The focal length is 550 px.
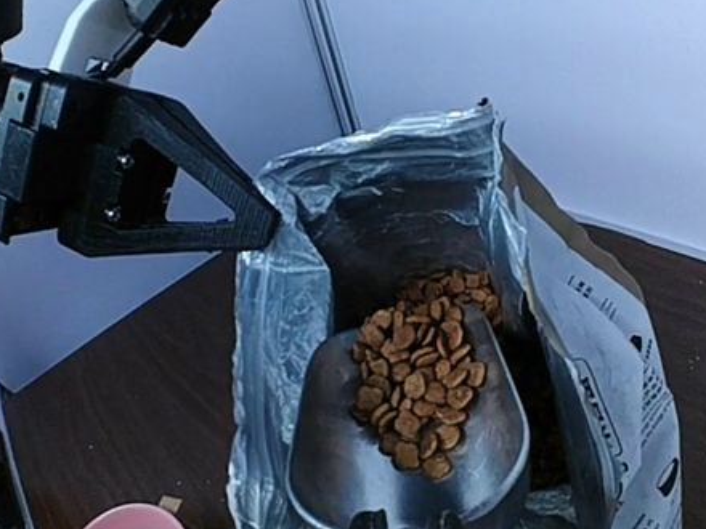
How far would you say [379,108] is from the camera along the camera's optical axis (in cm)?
86.9

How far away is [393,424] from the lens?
156mm

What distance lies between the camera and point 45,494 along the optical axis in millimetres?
497

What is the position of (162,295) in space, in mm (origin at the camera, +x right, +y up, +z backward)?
(-277, -46, -762)

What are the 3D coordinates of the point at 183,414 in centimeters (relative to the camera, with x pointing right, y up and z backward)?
(-18.3, -16.1, -55.4)

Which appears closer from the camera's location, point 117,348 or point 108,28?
point 108,28

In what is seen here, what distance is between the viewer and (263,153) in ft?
2.875

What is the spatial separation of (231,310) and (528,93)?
46.5cm

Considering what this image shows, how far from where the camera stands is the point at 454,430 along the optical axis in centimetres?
14.9

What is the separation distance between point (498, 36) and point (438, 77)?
132mm

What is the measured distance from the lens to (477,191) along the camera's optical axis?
23.1cm

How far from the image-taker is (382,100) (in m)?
0.852

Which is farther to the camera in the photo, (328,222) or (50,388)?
(50,388)

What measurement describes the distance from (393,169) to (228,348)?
0.461 meters

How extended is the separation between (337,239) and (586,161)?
1.599ft

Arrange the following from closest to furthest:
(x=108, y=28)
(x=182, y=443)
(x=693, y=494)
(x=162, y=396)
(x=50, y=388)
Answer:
(x=108, y=28) → (x=693, y=494) → (x=182, y=443) → (x=162, y=396) → (x=50, y=388)

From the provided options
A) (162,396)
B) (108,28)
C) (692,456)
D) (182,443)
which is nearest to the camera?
(108,28)

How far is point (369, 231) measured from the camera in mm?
246

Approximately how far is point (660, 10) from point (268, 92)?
0.603 meters

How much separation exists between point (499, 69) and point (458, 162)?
1.627ft

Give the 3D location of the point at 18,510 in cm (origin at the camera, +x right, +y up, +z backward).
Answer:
(-36.8, -26.8, -47.8)

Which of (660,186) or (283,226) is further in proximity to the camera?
(660,186)

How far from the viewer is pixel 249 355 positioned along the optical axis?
0.594 ft
